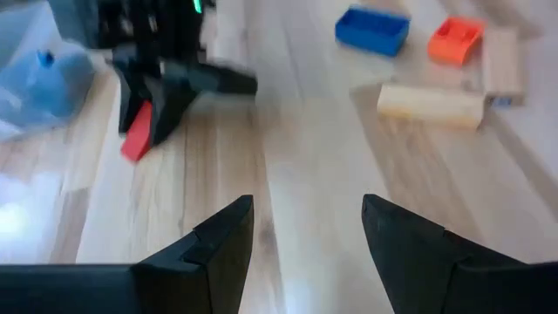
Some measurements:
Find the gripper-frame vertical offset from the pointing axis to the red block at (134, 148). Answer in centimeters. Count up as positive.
-3

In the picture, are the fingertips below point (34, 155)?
yes

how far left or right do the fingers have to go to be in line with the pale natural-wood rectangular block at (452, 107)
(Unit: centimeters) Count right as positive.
12

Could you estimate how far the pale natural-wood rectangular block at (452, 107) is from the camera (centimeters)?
21

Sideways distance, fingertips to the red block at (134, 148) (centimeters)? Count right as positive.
-16

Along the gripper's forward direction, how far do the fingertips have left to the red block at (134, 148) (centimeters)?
17

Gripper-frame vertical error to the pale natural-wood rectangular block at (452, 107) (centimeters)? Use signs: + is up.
2

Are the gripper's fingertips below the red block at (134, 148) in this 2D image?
yes

